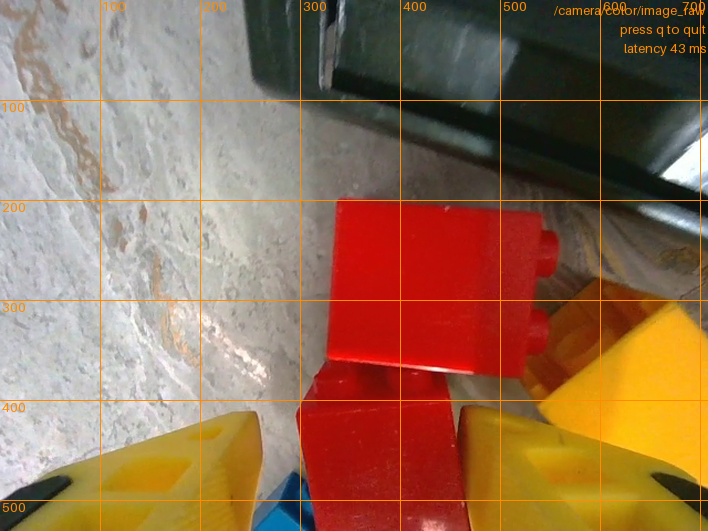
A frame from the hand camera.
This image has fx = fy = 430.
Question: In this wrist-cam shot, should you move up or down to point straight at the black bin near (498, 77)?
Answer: Up.

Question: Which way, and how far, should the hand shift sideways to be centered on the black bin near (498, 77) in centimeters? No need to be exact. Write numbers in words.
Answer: Two centimetres right.

